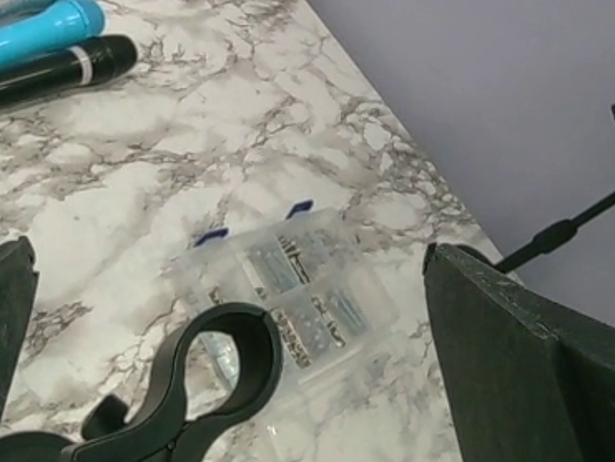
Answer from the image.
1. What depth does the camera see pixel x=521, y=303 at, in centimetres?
10.8 centimetres.
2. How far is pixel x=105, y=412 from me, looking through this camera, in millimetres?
280 millimetres.
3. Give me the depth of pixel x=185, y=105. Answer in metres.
0.685 metres.
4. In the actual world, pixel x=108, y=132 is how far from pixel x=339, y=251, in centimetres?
27.1 centimetres.
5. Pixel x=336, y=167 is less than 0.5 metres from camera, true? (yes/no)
No.
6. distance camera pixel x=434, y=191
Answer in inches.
34.6 inches.
